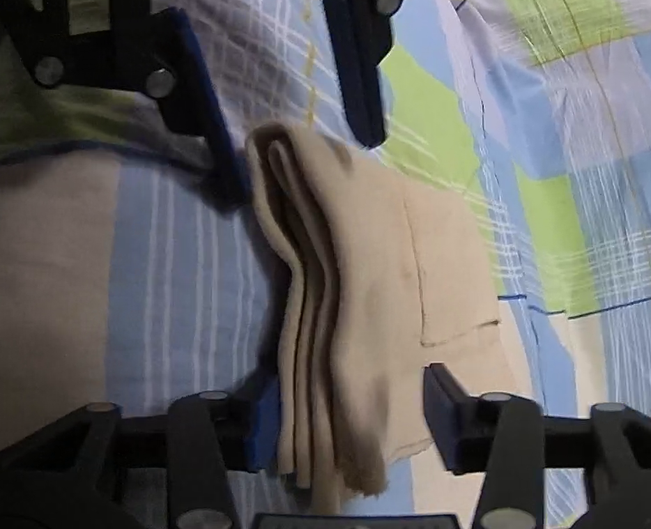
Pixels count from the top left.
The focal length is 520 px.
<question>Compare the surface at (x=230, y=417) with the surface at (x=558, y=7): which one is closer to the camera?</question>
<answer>the surface at (x=230, y=417)</answer>
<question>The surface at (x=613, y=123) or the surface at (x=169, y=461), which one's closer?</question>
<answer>the surface at (x=169, y=461)</answer>
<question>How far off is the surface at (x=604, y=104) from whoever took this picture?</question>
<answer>52.2 cm</answer>
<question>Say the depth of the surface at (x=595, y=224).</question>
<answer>51.2 cm</answer>
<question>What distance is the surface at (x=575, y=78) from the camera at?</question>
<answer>54.3 cm</answer>
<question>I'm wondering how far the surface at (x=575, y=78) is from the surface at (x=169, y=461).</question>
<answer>62.3 cm</answer>
